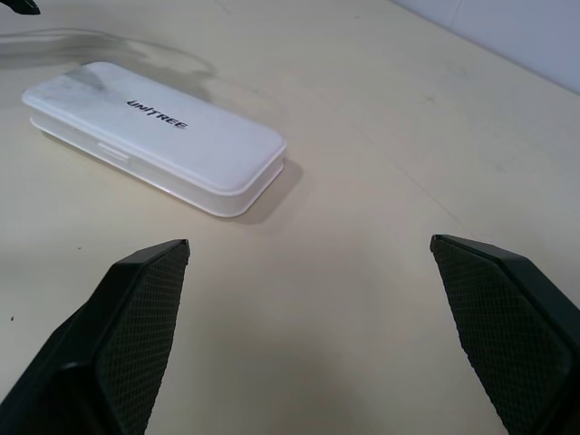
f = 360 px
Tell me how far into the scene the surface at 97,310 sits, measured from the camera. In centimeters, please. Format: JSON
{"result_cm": 6.2}
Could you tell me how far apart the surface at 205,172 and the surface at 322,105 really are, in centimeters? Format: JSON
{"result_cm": 17.8}
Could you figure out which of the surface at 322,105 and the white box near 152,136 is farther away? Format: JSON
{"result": "surface at 322,105"}
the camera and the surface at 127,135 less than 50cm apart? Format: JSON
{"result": true}
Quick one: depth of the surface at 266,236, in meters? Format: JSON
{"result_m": 0.223}
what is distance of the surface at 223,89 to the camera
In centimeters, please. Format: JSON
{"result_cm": 33.0}
